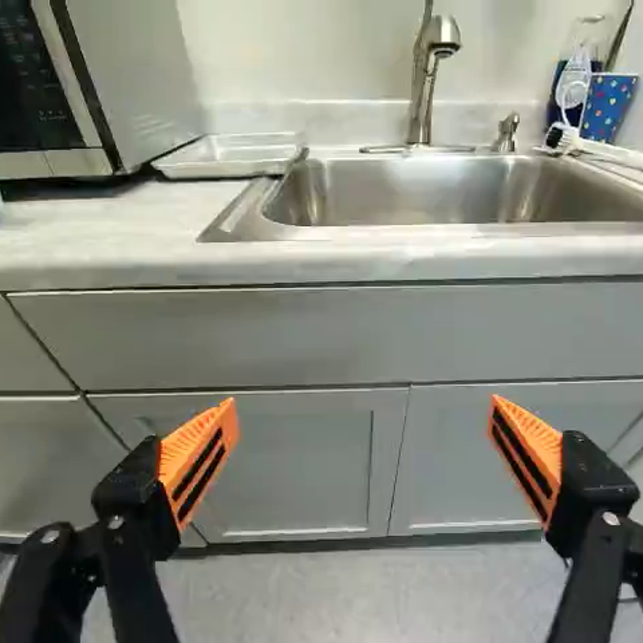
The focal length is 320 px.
The sink located at 442,190 stays put; if you carried the blue patterned cup there, would you move it right or left across the image?
left
The cabinets located at 287,454 doesn't move. Which way, right or left, does the blue patterned cup need to travel in the image to reach it?
left
Is the blue patterned cup too big across to fit between gripper fingers set to 14 centimeters? True or false?
False
For the cabinets located at 287,454 to reach the sink located at 442,190, which vertical direction in the image does it need to move?
up
